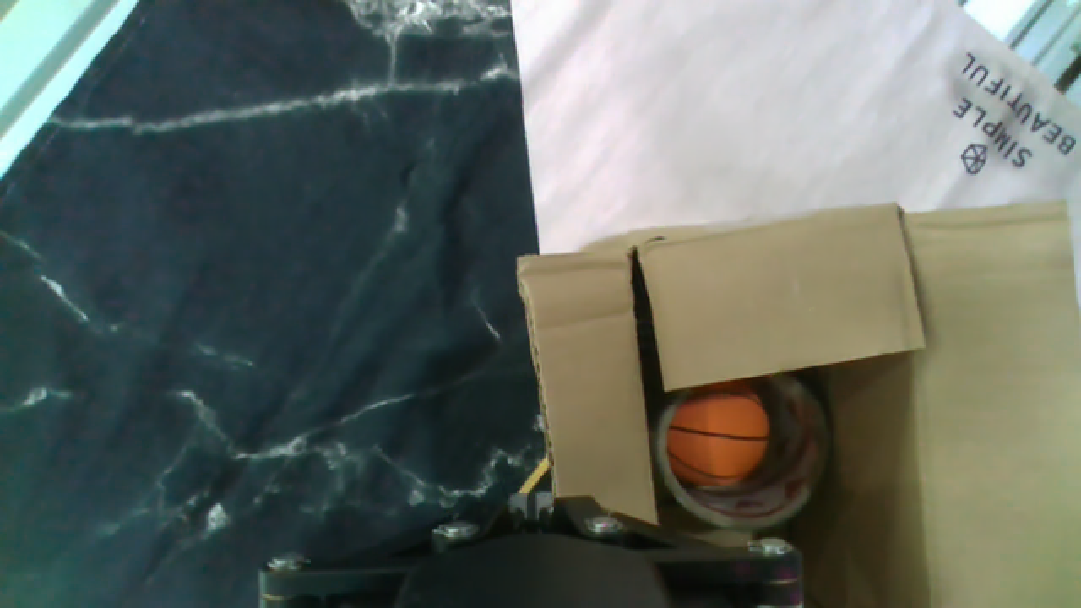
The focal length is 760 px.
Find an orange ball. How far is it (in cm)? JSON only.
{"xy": [718, 431], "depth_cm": 38.0}
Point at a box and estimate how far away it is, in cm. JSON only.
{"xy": [918, 303], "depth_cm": 30.0}
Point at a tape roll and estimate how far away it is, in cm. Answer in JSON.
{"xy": [752, 505], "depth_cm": 39.0}
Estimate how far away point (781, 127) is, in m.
0.438
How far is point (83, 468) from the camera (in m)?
0.418
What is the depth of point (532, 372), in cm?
43.4
